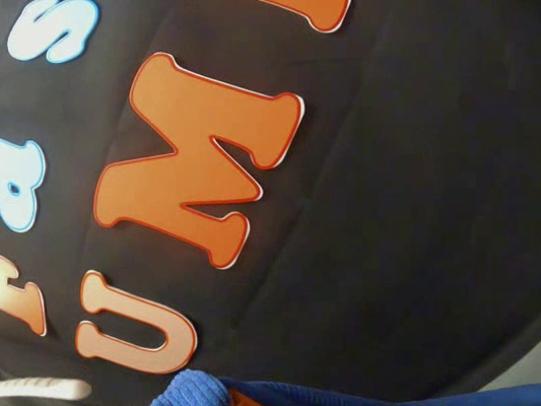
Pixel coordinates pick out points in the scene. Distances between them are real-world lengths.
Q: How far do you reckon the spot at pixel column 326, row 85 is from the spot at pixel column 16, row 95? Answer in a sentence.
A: Measured point to point, the spot at pixel column 326, row 85 and the spot at pixel column 16, row 95 are 26.0 inches apart.
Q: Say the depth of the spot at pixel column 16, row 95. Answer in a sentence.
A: From the viewpoint of this photo, the spot at pixel column 16, row 95 is 21.3 inches away.
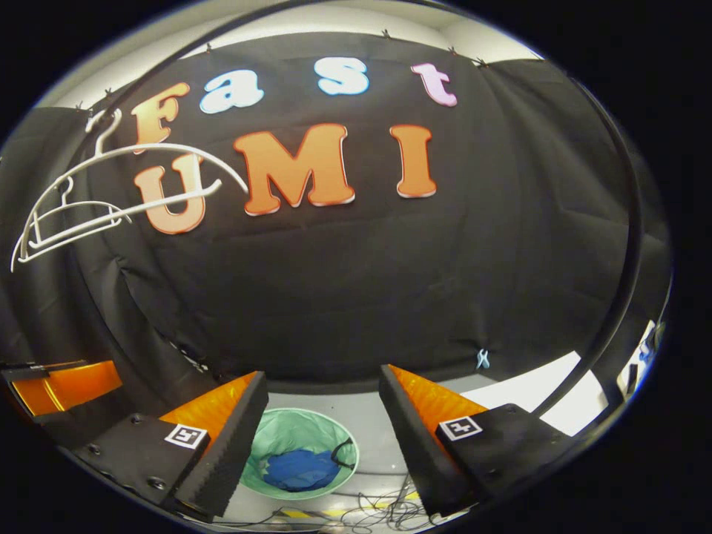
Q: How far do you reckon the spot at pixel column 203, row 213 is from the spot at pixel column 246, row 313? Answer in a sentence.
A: Measured point to point, the spot at pixel column 203, row 213 and the spot at pixel column 246, row 313 are 18.2 inches apart.
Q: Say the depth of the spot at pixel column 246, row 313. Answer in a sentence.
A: From the viewpoint of this photo, the spot at pixel column 246, row 313 is 33.2 inches away.
